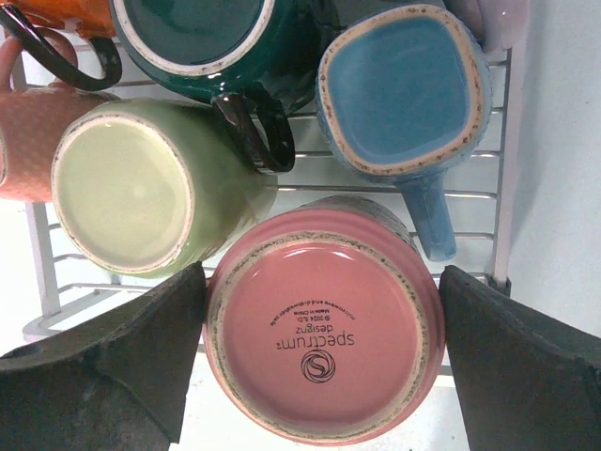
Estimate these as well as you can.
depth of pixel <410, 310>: 13 cm
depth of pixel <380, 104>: 13 cm
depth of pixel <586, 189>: 25 cm
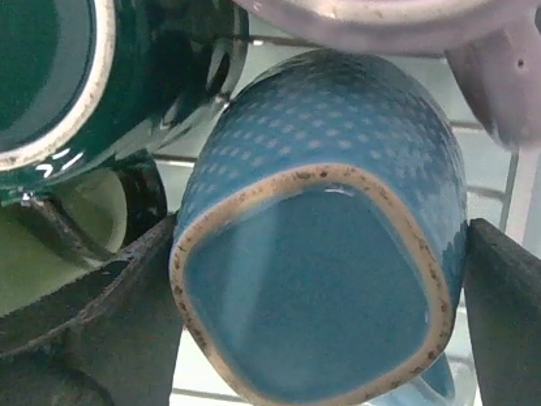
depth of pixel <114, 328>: 10 cm
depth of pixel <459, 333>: 26 cm
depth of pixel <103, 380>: 9 cm
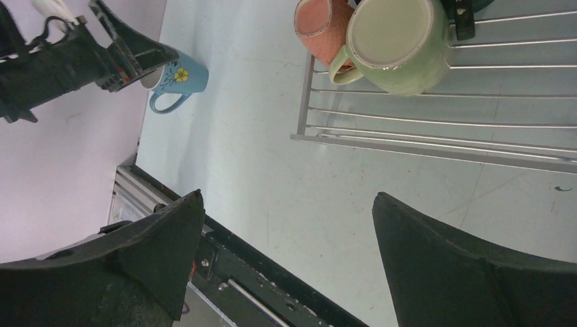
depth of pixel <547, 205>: 29 cm
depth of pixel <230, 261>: 54 cm
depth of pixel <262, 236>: 50 cm
